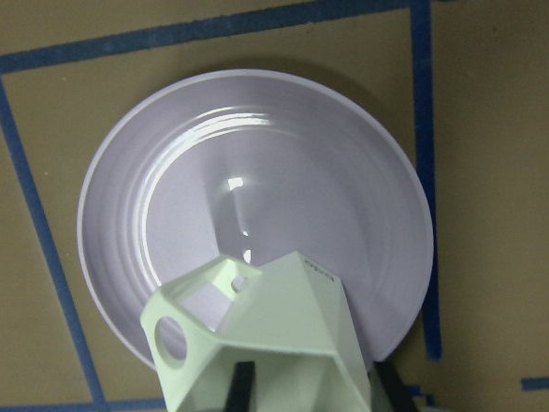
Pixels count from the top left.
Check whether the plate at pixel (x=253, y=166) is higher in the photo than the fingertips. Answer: Yes.
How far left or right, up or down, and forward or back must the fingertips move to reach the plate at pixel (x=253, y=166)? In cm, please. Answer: Estimate: 3.0 cm left, 8.2 cm up and 9.6 cm forward.
